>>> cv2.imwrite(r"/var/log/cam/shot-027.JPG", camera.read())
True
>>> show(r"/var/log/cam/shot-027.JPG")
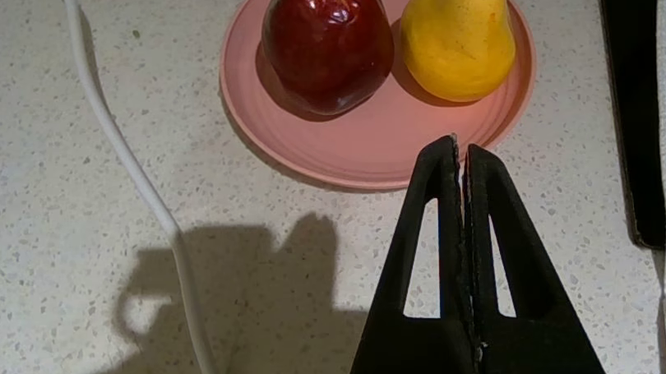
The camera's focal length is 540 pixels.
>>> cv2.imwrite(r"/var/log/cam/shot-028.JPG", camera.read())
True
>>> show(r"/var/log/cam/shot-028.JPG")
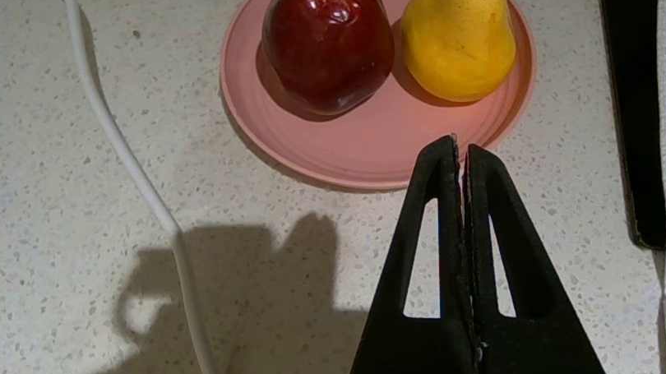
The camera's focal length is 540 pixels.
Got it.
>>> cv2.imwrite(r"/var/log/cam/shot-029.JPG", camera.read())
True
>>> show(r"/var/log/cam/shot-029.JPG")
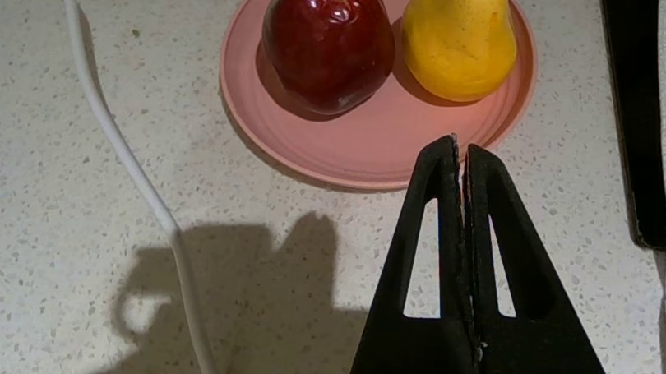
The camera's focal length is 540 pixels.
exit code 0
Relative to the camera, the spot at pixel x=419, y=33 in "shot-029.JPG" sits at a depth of 30.2 cm.
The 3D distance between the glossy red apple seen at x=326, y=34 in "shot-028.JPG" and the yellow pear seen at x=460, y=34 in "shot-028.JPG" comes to 7.3 cm.
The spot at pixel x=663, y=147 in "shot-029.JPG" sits 30.7 cm from the camera.
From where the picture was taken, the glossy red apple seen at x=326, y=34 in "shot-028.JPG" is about 27.6 cm away.
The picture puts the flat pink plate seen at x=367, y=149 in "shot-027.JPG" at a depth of 32.6 cm.
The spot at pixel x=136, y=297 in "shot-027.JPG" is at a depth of 29.7 cm.
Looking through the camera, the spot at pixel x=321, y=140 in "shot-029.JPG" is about 32.8 cm away.
